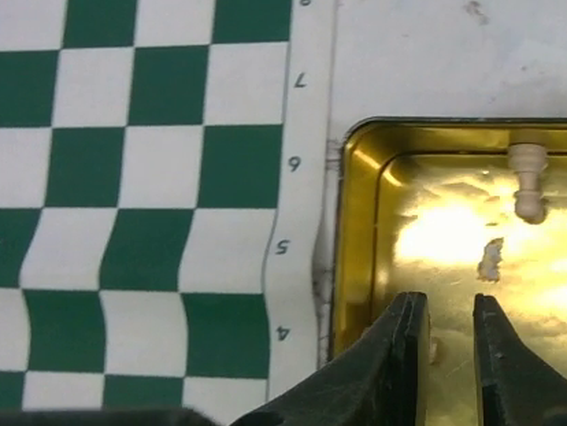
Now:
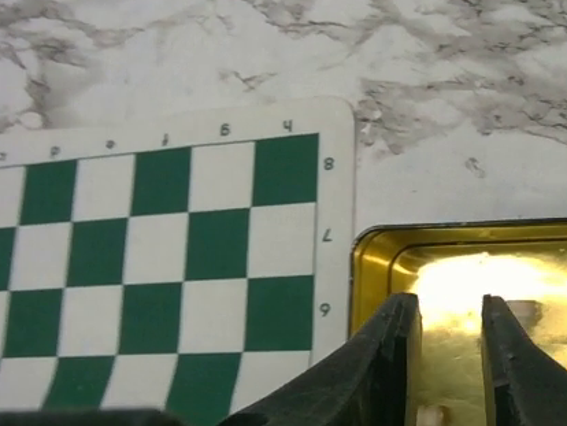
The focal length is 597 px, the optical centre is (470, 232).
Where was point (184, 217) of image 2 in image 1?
[128, 52]
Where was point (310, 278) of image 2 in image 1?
[278, 128]
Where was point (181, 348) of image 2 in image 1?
[121, 202]
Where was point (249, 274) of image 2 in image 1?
[206, 121]
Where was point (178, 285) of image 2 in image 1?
[120, 131]
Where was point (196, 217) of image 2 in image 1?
[143, 53]
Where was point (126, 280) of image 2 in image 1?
[56, 122]
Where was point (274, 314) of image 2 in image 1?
[234, 167]
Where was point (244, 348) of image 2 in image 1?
[197, 204]
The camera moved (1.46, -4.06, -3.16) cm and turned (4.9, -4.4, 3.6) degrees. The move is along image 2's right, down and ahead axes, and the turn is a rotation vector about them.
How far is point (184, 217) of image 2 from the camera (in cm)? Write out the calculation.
In image 1: (128, 52)
Lens distortion: small
Corrected for the turn = (128, 52) rotated by (-4.9, 4.4, -3.6) degrees = (184, 131)
Parallax in y = 131 − 217 = -86 px
Pixels from centre = 131 − 232 = -101 px
Depth = (focal length × move down − pixels from centre × move ahead) / parallax = (597 × (-4.06) − (-101) × (-3.16)) / (-86) = (-2423.82 − 319.16) / (-86) = -2742.98 / (-86) = 31.9 cm
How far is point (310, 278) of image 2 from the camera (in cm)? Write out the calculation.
In image 1: (278, 128)
Lens distortion: small
Corrected for the turn = (278, 128) rotated by (-4.9, 4.4, -3.6) degrees = (325, 192)
Parallax in y = 192 − 278 = -86 px
Pixels from centre = 192 − 232 = -40 px
Depth = (focal length × move down − pixels from centre × move ahead) / parallax = (597 × (-4.06) − (-40) × (-3.16)) / (-86) = (-2423.82 − 126.4) / (-86) = -2550.22 / (-86) = 29.7 cm
